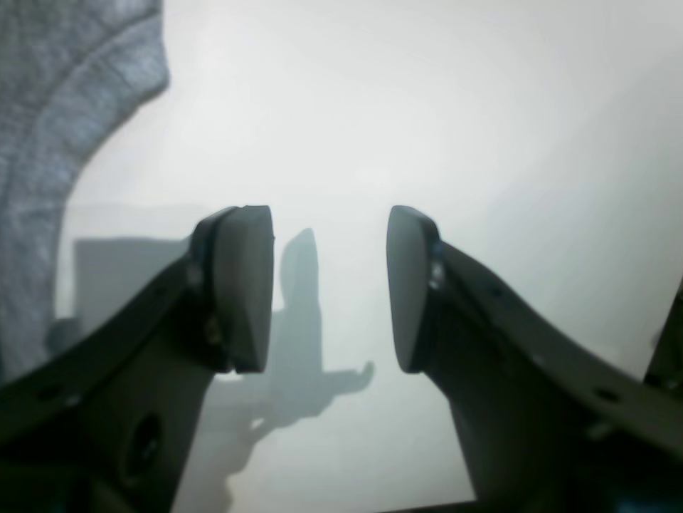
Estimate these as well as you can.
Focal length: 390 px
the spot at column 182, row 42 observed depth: 14.6 centimeters
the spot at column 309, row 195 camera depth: 17.7 centimeters
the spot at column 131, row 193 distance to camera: 15.0 centimeters
